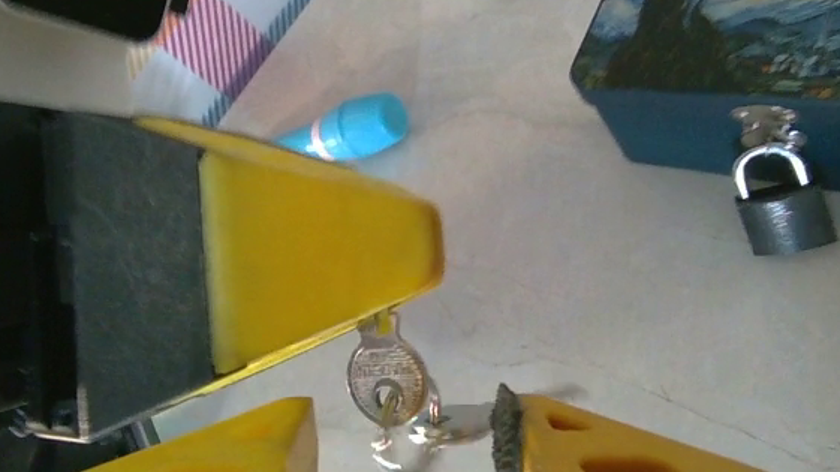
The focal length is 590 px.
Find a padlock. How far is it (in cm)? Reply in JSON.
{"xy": [786, 219], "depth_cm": 24.6}
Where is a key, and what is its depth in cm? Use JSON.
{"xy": [387, 366], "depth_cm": 10.8}
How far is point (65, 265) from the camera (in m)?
0.112
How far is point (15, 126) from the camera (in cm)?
11.3
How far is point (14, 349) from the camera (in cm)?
12.0
